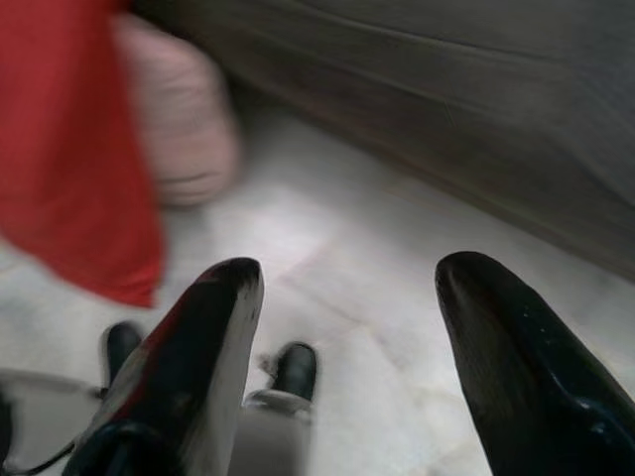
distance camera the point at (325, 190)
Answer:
Around 28.2 inches
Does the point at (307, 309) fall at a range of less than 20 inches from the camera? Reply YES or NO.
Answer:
NO
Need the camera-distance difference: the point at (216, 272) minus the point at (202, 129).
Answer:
Around -15.4 inches
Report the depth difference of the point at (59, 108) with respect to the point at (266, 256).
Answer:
Around -13.3 inches
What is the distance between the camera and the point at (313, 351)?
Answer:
Around 24.6 inches
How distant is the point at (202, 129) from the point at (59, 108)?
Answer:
Around 6.6 inches
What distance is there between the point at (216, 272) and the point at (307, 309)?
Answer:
Around 22.3 inches
